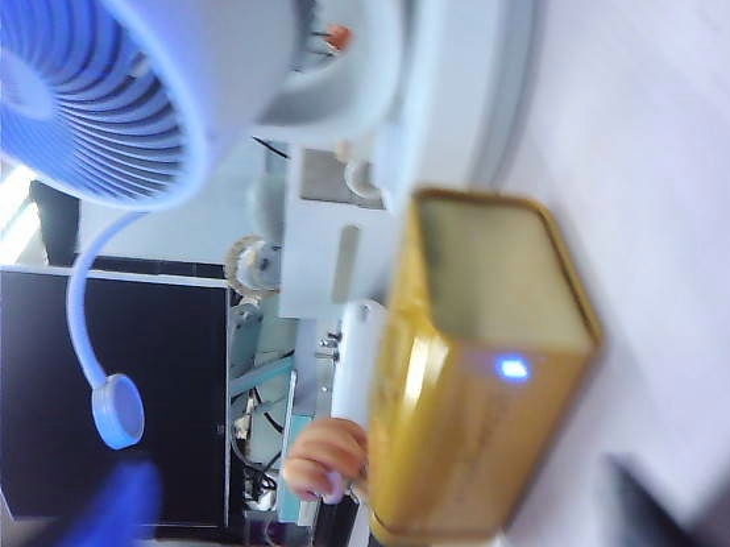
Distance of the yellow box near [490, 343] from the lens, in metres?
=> 0.175 metres
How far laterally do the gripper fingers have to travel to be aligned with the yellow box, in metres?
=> 0.025 metres to the right
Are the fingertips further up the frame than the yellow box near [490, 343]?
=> no
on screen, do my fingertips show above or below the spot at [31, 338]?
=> below
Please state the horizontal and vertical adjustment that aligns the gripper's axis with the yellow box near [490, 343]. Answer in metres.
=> 0.025 metres to the right / 0.039 metres down
